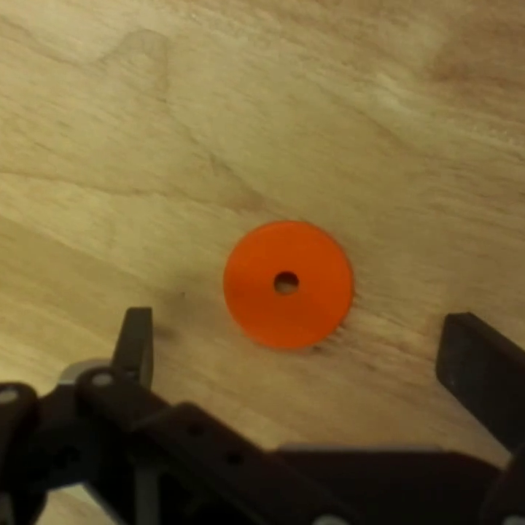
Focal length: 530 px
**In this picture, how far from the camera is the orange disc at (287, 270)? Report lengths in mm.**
Approximately 154 mm

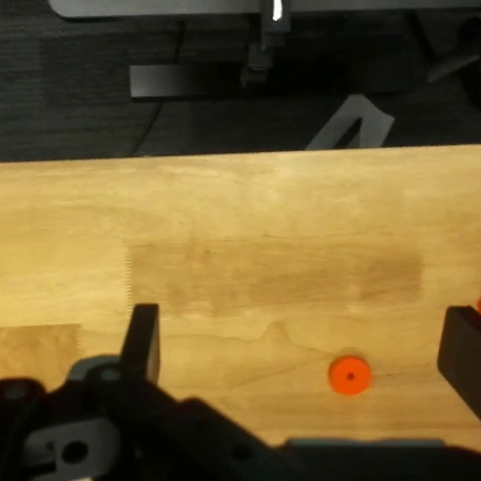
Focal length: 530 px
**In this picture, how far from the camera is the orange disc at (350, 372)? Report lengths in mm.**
Approximately 490 mm

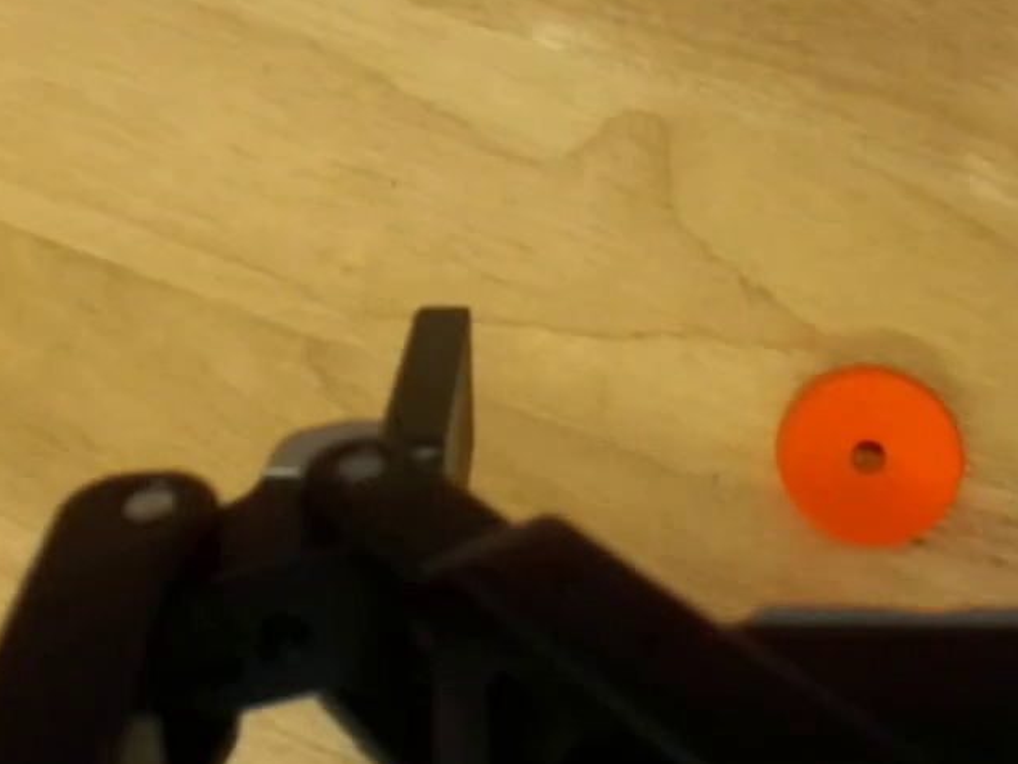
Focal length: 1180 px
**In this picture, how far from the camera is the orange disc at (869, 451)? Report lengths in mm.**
Approximately 246 mm

